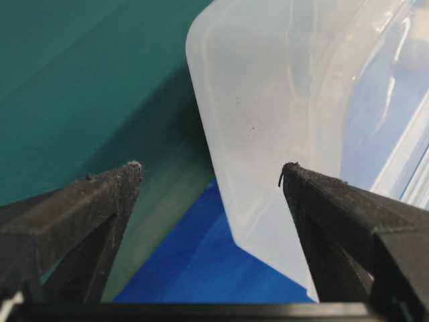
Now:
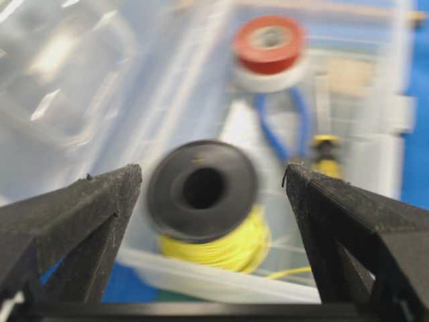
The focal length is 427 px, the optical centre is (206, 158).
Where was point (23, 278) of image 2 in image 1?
on the gripper
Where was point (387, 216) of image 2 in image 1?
on the gripper
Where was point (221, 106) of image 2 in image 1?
out of view
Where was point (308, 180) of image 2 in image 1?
on the gripper
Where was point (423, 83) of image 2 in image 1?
out of view
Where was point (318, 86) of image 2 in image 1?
out of view
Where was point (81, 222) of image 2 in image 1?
on the gripper
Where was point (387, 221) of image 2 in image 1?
on the gripper
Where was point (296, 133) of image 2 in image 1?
out of view
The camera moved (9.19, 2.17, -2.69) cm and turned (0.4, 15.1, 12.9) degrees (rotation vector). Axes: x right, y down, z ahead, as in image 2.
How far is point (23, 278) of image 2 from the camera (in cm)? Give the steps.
Same point in image 1: it moves with the camera, so can't triangulate
Depth: about 9.0 cm
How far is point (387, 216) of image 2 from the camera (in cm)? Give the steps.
Same point in image 1: it moves with the camera, so can't triangulate
Depth: about 10.2 cm
